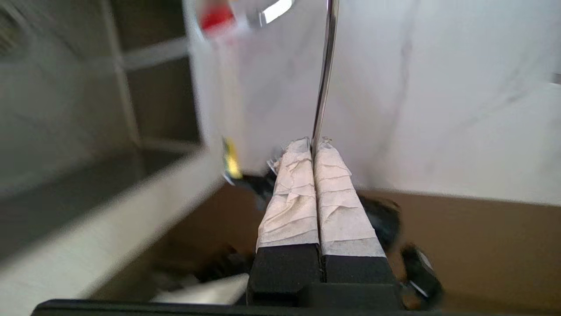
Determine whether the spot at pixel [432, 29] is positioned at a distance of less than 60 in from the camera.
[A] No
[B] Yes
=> [B]
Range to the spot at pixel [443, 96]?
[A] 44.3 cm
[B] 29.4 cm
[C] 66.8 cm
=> [C]
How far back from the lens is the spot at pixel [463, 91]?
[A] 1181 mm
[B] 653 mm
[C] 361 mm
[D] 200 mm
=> [B]
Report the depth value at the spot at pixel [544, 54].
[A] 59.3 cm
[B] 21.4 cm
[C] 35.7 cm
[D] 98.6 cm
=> [A]
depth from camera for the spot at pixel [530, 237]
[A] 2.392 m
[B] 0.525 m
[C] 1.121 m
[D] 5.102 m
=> [C]
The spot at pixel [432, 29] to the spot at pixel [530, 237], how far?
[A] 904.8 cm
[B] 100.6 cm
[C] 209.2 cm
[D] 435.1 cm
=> [B]
